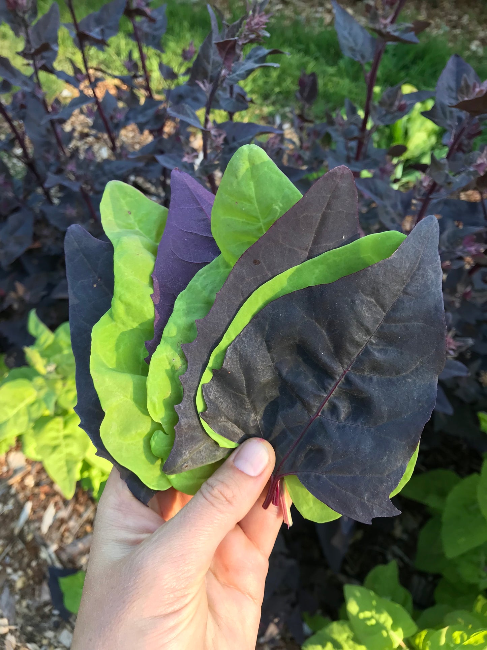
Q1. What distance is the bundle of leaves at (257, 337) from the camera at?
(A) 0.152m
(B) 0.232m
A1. B

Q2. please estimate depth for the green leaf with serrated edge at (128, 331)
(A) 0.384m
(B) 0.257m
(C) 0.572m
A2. B

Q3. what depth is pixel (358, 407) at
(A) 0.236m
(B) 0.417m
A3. A

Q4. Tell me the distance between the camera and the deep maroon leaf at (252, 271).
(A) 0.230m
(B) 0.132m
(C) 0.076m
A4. A

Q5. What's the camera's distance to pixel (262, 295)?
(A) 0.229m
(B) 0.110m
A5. A

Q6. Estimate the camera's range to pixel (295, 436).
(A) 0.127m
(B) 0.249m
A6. B

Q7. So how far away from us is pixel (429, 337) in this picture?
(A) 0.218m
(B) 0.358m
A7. A

